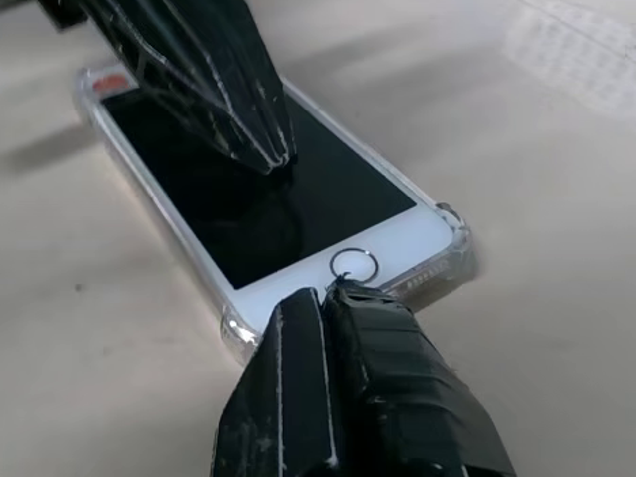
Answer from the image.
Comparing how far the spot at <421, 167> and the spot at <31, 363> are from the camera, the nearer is the spot at <31, 363>.
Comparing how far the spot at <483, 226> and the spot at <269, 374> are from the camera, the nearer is the spot at <269, 374>.
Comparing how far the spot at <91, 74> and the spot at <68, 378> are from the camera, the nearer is the spot at <68, 378>.
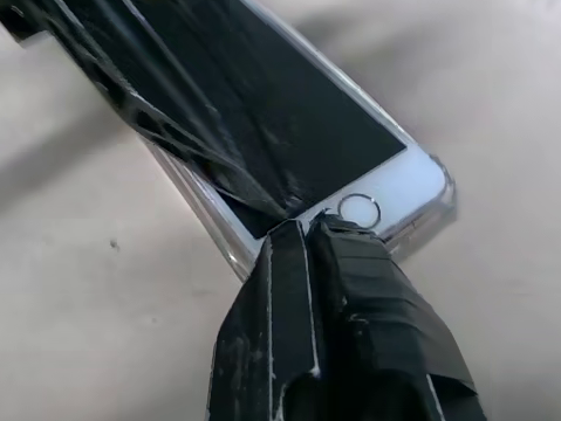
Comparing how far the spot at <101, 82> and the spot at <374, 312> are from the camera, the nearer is the spot at <374, 312>.
